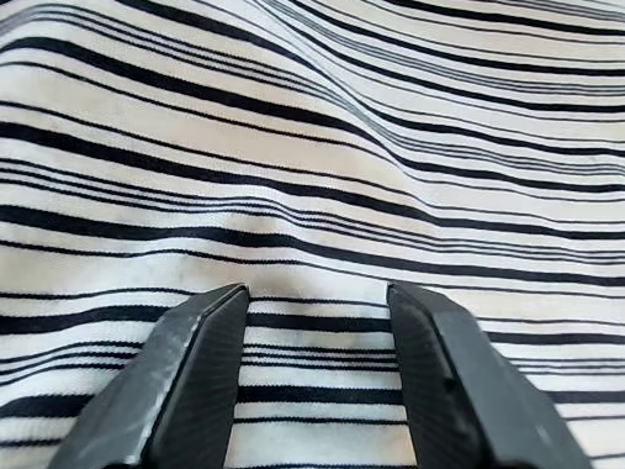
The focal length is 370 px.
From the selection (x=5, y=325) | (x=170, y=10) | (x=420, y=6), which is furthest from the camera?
(x=420, y=6)

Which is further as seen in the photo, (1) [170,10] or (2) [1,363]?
(1) [170,10]

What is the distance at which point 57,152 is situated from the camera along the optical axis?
96 millimetres

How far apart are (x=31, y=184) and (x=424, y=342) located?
0.10 metres

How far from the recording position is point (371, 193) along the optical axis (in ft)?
0.39

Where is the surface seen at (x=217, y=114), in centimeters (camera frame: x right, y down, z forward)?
(-2.7, -3.4, 11.2)

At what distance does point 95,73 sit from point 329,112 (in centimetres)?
6.5

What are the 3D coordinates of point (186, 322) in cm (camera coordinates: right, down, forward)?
(-2.4, 1.7, 7.1)

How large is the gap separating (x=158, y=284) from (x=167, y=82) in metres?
0.06

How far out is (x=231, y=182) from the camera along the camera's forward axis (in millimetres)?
109

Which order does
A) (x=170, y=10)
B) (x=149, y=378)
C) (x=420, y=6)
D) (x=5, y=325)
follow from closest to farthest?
(x=149, y=378) < (x=5, y=325) < (x=170, y=10) < (x=420, y=6)

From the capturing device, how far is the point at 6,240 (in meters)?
0.09

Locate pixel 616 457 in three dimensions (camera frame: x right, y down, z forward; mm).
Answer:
(83, 60, 93)

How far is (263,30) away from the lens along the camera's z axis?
12.3 cm

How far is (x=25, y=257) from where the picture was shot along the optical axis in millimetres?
87

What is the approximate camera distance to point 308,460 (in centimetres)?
8.3

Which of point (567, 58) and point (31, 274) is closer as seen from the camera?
point (31, 274)

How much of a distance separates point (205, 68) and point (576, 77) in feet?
0.52

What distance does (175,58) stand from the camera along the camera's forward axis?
0.11 m

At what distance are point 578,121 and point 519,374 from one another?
0.14 meters

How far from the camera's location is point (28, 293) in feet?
0.28

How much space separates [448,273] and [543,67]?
11.4cm

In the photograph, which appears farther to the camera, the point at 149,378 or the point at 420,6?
the point at 420,6
